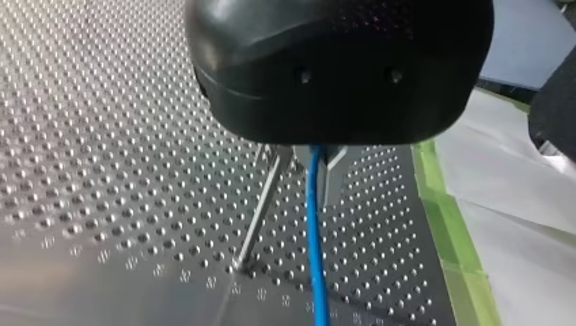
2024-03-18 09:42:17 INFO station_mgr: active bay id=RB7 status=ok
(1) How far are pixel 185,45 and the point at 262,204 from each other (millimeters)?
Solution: 391
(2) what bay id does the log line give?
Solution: the active bay id is RB7.
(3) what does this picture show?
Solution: it shows a black device with a blue cable hanging in front of a patterned metal panel, with green tape along one edge.
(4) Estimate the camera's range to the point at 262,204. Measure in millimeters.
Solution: 293
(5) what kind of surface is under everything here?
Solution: a grey metal sheet with a dotted pattern
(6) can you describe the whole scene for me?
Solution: a rounded black housing fills the top of the view, with a blue cable running down from below it. behind it is a shiny grey metal sheet covered in rows of small holes or dimples, with a thin metal rod on it. green tape and a whitish sheet are off to the right.
